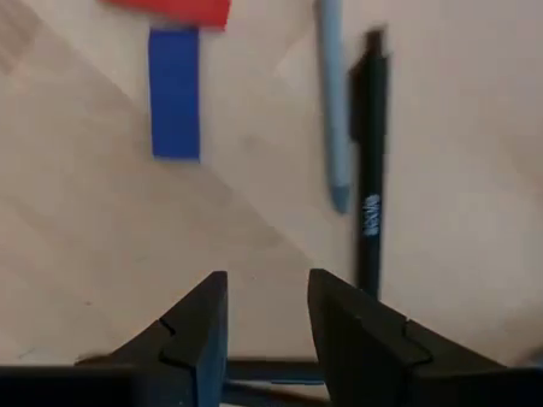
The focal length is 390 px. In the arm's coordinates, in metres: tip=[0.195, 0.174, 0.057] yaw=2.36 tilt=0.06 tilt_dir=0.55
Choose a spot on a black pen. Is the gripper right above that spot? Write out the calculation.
Black pen: pixel (370, 71)
Where the gripper would land: (254, 194)
Gap right in the image ≈ 0.044 m
Gap up in the image ≈ 0.052 m
Image right, in the arm's axes = (cos(yaw), sin(yaw)) = (cos(2.36), sin(2.36)) = (-0.710, 0.704)
Image up, in the arm's axes = (-sin(yaw), cos(yaw)) = (-0.704, -0.710)
Move = gap right × image right + gap up × image up = 0.044 × (-0.710, 0.704) + 0.052 × (-0.704, -0.710) = (-0.068, -0.006) m
Goal = tip + move = (0.195, 0.174) + (-0.068, -0.006) = (0.127, 0.168) m
Distance to move = √((-0.068)² + (-0.006)²) = 0.068 m
Lined up (within 0.02 m)? 0.068 ≥ 0.02, so no
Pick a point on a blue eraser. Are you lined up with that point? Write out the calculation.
Blue eraser: pixel (172, 46)
Where the gripper would land: (254, 194)
Gap right in the image ≈ -0.034 m
Gap up in the image ≈ 0.062 m
Image right, in the arm's axes = (cos(yaw), sin(yaw)) = (cos(2.36), sin(2.36)) = (-0.710, 0.704)
Image up, in the arm's axes = (-sin(yaw), cos(yaw)) = (-0.704, -0.710)
Move = gap right × image right + gap up × image up = -0.034 × (-0.710, 0.704) + 0.062 × (-0.704, -0.710) = (-0.020, -0.068) m
Goal = tip + move = (0.195, 0.174) + (-0.020, -0.068) = (0.175, 0.106) m
Distance to move = √((-0.020)² + (-0.068)²) = 0.071 m
Lined up (within 0.02 m)? 0.071 ≥ 0.02, so no
